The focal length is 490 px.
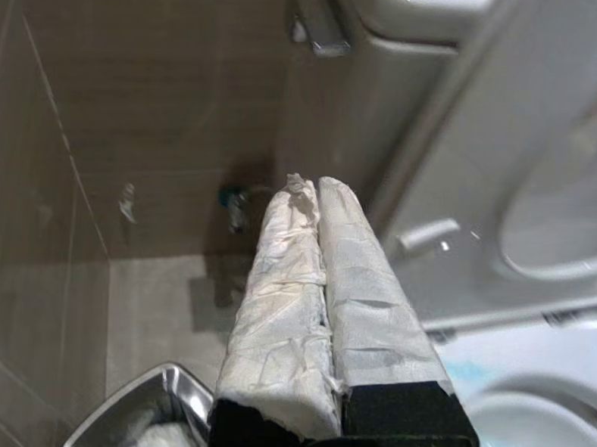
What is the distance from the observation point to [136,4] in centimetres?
49.6

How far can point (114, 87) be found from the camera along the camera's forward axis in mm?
587

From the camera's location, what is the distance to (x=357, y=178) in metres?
0.361

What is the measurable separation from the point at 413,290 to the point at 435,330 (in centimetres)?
10.1

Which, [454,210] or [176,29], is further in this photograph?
[176,29]

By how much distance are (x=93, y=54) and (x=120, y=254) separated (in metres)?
0.482

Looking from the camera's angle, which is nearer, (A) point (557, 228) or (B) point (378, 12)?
(B) point (378, 12)

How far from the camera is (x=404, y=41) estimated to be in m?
0.288

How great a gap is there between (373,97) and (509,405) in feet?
1.385

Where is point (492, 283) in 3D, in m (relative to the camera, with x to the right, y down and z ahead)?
(0.168, 0.052, 0.438)

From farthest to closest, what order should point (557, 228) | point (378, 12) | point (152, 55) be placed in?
point (152, 55) > point (557, 228) > point (378, 12)

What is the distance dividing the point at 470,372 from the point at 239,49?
1.427 feet

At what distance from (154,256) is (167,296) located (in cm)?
8.6

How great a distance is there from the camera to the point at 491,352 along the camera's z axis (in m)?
0.518

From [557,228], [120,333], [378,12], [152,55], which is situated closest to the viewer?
[378,12]

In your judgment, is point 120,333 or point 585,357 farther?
point 120,333

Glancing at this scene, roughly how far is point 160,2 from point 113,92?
143 mm

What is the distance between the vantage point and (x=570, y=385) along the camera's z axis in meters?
0.531

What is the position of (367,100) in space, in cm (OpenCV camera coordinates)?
(4.3, -7.7, 31.3)

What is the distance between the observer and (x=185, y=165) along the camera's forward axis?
0.742m

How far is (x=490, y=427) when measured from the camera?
58.2 centimetres

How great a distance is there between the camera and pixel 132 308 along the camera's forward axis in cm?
92.1

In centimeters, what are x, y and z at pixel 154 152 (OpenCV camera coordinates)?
(-20.9, -10.4, 70.7)
